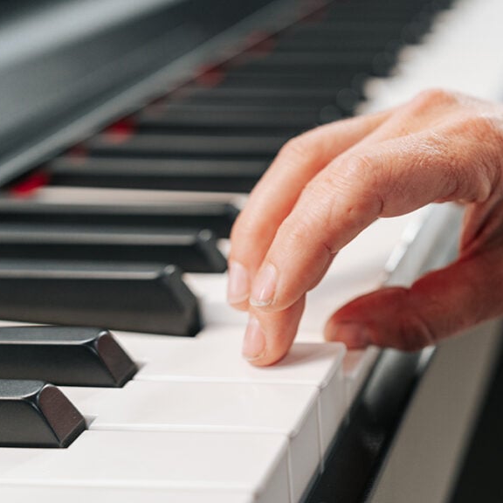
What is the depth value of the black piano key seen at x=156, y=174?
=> roughly 0.492 meters
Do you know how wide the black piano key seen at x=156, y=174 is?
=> roughly 0.009 meters
